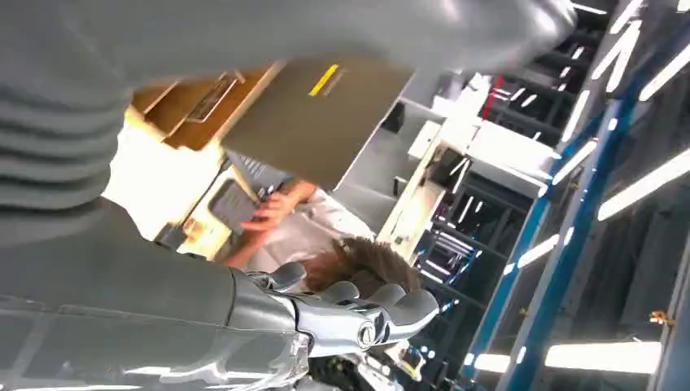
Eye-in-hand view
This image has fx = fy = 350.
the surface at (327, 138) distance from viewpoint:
20.1 inches.
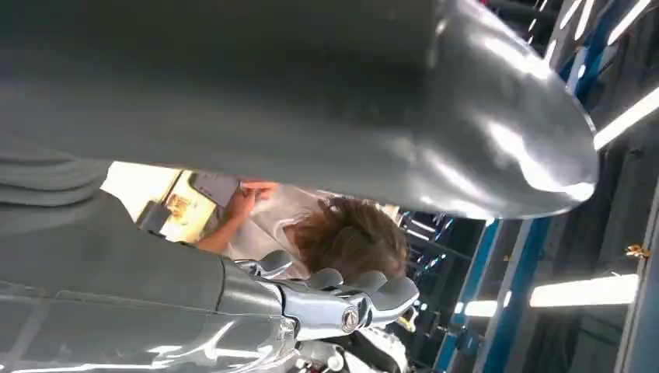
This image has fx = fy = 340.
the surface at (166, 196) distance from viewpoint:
23.0 inches.
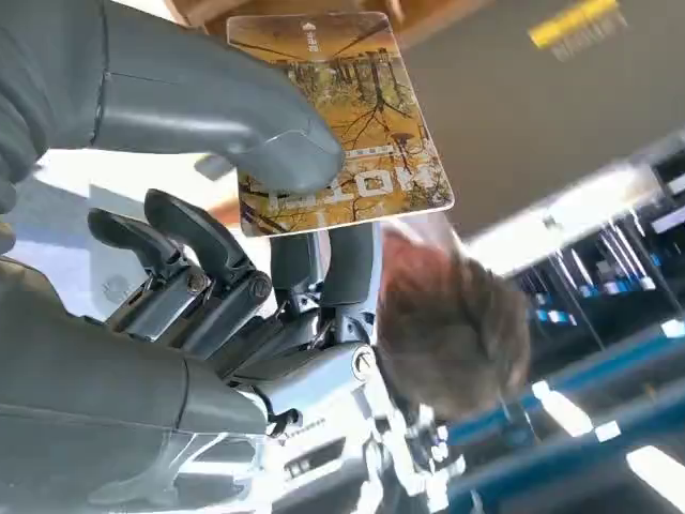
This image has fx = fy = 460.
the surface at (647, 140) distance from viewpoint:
13.6 inches.
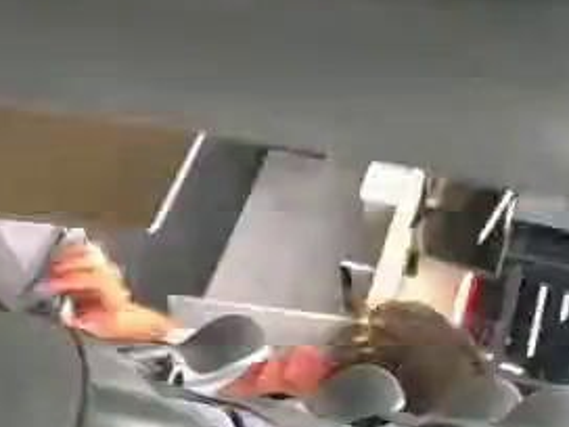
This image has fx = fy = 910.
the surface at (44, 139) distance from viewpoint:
21.3 inches.
